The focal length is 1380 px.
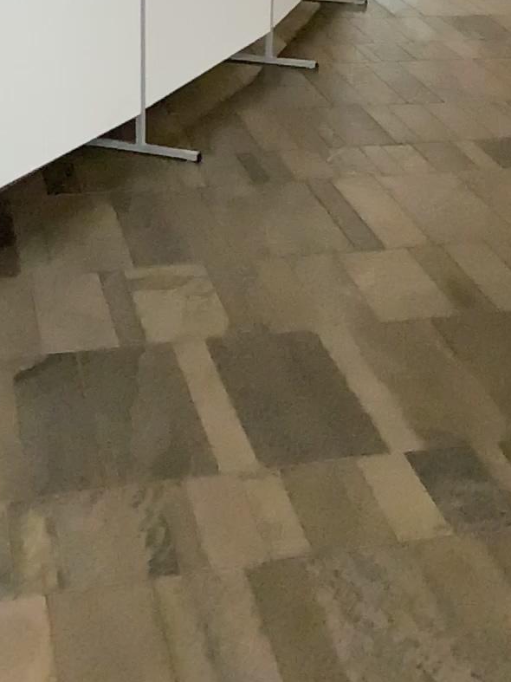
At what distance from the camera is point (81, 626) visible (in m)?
2.47

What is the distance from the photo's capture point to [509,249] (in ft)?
13.1

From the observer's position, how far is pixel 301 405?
3153 millimetres

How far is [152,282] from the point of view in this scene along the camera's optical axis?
3739 mm

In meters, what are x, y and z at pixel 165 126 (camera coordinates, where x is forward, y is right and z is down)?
(4.87, -0.32, -0.76)

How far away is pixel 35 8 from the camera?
3895mm

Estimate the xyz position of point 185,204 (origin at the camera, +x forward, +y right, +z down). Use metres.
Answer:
(4.24, -0.21, -0.42)

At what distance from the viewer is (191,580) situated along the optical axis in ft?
8.47

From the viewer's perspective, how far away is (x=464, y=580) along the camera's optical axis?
2.58 m

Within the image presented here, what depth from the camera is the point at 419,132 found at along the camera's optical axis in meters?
4.88

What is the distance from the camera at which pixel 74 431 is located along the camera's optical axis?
9.98 feet
